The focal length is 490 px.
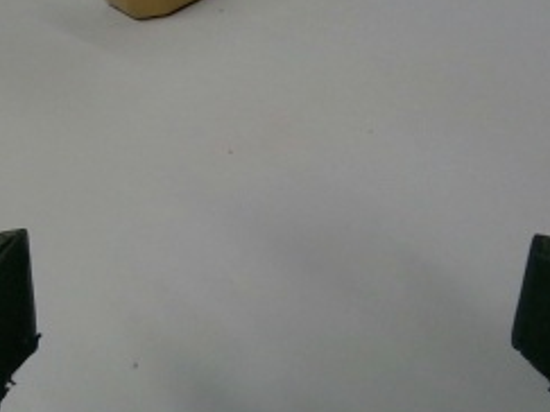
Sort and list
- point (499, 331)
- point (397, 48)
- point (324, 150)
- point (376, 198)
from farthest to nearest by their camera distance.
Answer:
point (397, 48) > point (324, 150) > point (376, 198) > point (499, 331)

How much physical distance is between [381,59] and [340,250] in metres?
0.114

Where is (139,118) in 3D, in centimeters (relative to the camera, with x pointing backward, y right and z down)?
(-23.8, -6.7, -4.3)

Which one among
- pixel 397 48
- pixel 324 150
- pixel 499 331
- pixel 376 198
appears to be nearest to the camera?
pixel 499 331

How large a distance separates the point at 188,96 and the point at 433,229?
0.135 meters

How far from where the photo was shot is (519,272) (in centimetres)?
16.3

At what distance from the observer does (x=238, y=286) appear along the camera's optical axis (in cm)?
17.0

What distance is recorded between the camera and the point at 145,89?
0.253m

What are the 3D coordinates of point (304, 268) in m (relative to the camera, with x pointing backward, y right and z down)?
(-0.172, 0.010, 0.021)

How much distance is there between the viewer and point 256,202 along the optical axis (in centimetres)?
19.4

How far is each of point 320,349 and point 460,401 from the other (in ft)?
0.131

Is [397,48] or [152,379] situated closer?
[152,379]

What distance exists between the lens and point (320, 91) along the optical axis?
0.234 m

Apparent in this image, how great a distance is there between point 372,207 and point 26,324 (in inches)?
5.25

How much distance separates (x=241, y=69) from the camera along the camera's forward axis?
25.5 cm

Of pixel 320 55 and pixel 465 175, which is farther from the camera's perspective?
pixel 320 55

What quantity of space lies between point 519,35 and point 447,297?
150 millimetres

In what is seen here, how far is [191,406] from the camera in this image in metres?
0.145

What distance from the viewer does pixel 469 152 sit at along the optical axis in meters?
0.198

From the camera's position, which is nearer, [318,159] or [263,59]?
[318,159]

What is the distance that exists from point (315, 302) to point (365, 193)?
1.97 inches

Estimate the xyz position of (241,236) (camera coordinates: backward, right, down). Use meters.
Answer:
(-0.184, -0.013, 0.011)

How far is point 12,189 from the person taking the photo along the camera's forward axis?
216mm
